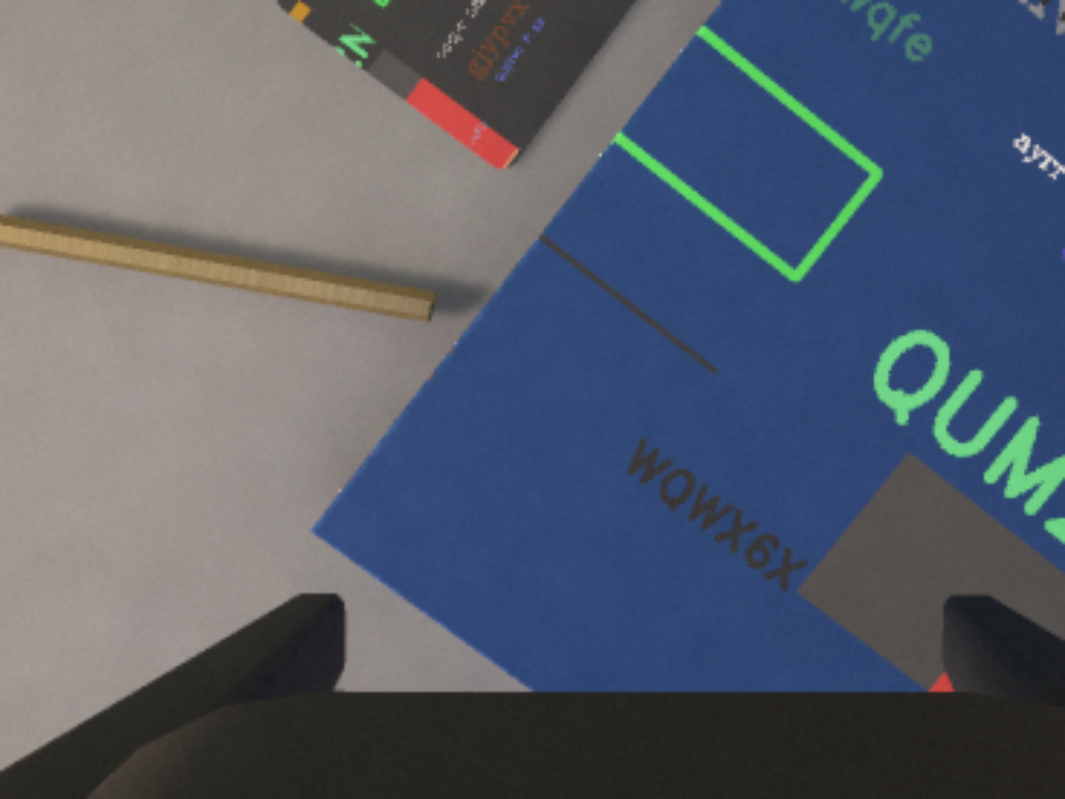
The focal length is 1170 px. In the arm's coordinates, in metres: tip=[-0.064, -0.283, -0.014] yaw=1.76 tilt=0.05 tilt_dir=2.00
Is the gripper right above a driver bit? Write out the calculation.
Driver bit: pixel (206, 267)
Spot straight below the gripper: (631, 509)
Gap right in the picture ≈ -0.078 m
Gap up in the picture ≈ 0.043 m
Picture right, in the arm's axes = (cos(yaw), sin(yaw)) = (cos(1.76), sin(1.76)) = (-0.188, 0.982)
Picture up, in the arm's axes = (-sin(yaw), cos(yaw)) = (-0.982, -0.188)
Move = gap right · picture right + gap up · picture up = -0.078 · (-0.188, 0.982) + 0.043 · (-0.982, -0.188) = (-0.028, -0.085) m
Goal = tip + move = (-0.064, -0.283) + (-0.028, -0.085) = (-0.092, -0.368) m
Length of the move = √((-0.028)² + (-0.085)²) = 0.089 m
Lined up (within 0.02 m)? 0.089 ≥ 0.02, so no
